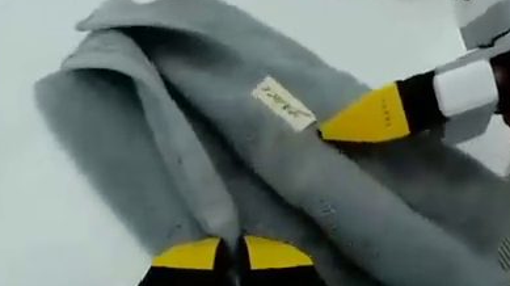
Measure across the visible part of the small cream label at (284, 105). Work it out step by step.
Real size ≈ 3.7 cm
Edges: (259, 84), (307, 125)
Size in the image = sqrt((307 - 259)^2 + (125 - 84)^2) = 63 px
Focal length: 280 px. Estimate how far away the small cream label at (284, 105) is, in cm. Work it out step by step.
Depth = focal length * real size / size in the image = 280 * 3.7 / 63 = 16.4 cm
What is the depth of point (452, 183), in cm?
12.7
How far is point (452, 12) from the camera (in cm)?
52.0
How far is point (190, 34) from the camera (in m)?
0.177
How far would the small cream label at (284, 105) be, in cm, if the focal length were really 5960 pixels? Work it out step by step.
Depth = focal length * real size / size in the image = 5960 * 3.7 / 63 = 350.0 cm
